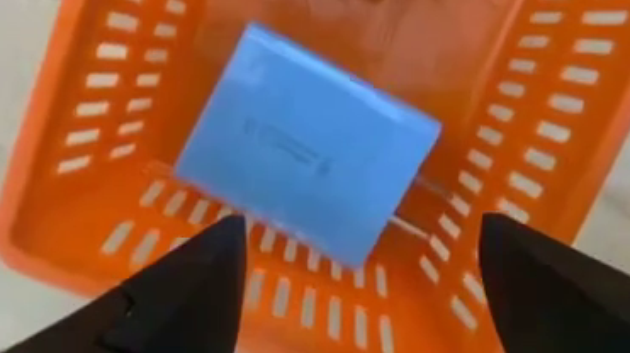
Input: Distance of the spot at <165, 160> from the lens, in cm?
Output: 16.2 cm
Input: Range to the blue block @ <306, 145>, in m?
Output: 0.128 m
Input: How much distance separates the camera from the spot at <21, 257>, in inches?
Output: 4.2 in
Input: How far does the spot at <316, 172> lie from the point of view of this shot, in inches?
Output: 5.1 in
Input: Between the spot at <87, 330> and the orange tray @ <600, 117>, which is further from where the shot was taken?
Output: The orange tray @ <600, 117>
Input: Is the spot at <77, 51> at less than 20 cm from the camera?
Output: Yes
